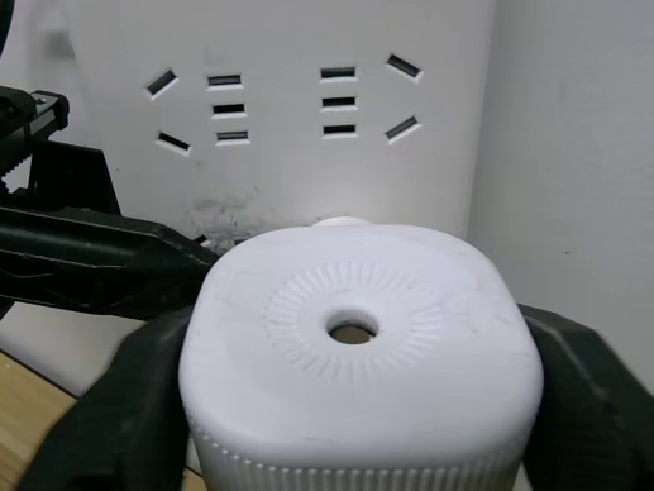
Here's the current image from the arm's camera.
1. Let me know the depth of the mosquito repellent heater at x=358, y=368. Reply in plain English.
7.2 centimeters, roughly.
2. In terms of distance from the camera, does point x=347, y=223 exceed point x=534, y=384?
yep
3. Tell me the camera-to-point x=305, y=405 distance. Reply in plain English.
Estimated at 6.7 centimeters.
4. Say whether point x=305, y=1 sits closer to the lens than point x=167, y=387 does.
nope
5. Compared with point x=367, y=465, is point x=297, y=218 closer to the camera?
nope
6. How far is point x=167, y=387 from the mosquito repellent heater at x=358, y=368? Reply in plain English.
2.8 centimeters or so.
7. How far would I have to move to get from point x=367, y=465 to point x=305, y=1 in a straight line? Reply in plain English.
About 8.2 centimeters apart.
